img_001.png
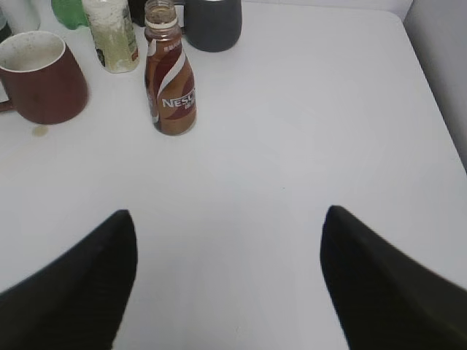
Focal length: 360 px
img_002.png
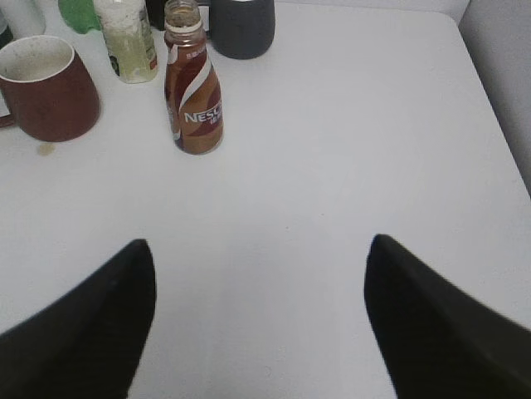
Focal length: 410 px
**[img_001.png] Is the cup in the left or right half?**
Left.

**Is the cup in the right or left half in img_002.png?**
Left.

